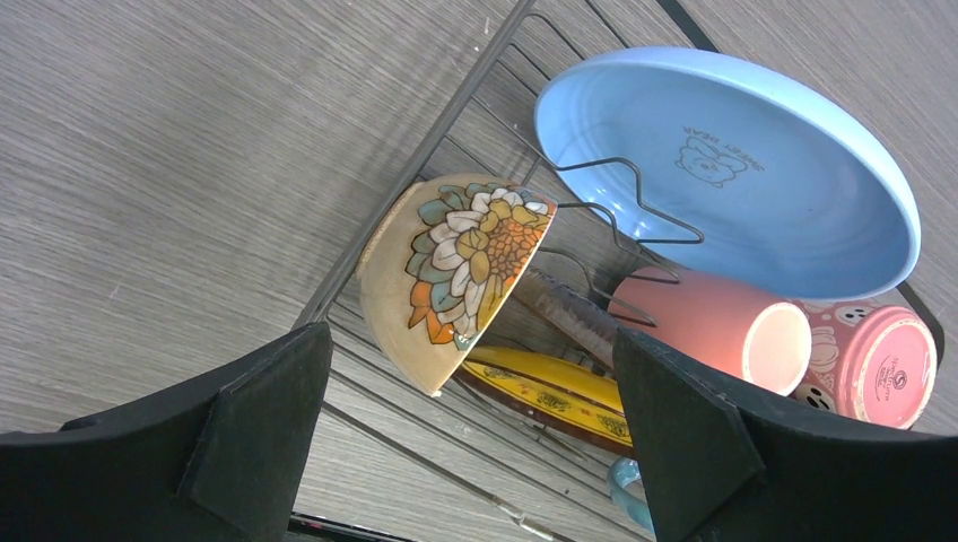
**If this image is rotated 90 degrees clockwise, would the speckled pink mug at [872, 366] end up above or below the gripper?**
Below.

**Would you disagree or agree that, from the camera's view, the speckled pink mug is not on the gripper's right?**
Disagree.

